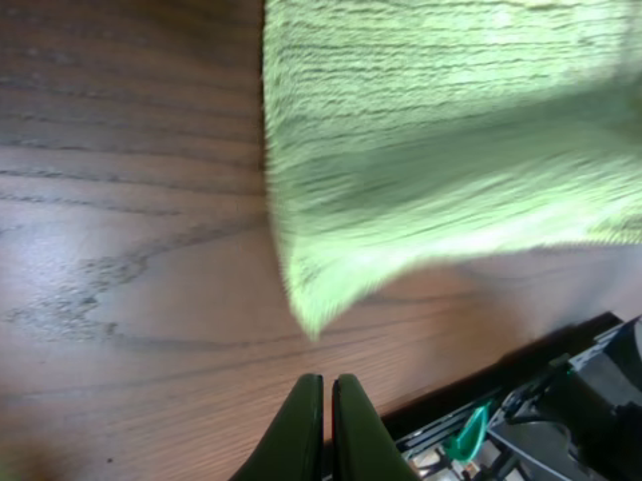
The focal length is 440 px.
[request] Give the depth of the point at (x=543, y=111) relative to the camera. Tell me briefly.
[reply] It's 21 centimeters away.
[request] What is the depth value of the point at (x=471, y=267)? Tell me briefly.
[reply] Somewhere near 28 centimeters.
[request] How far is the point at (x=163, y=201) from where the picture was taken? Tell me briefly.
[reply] I'd estimate 13 centimeters.
